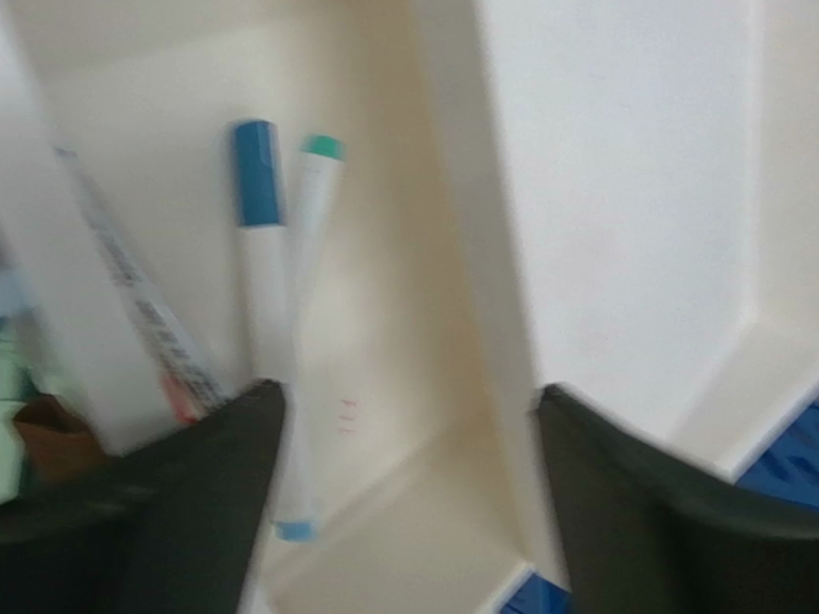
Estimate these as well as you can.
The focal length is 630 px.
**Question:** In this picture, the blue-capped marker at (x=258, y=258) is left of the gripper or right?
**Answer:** Left.

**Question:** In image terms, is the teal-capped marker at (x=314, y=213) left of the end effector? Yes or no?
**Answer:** Yes.

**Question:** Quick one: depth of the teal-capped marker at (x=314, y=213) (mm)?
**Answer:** About 203 mm.

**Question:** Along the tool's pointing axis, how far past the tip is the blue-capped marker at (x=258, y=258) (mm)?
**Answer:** About 52 mm.

